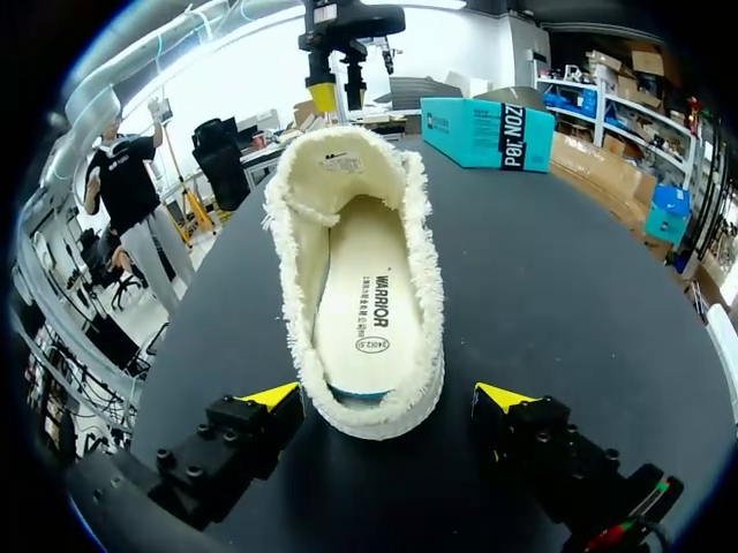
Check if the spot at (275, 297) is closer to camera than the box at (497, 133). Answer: yes
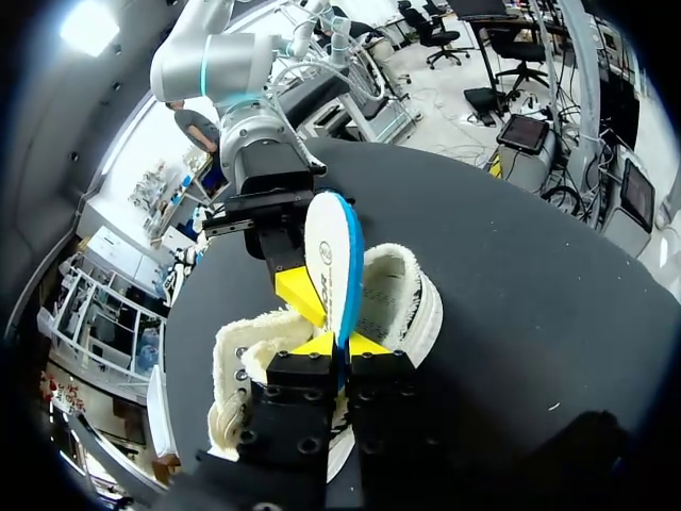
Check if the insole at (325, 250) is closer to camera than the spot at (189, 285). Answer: yes
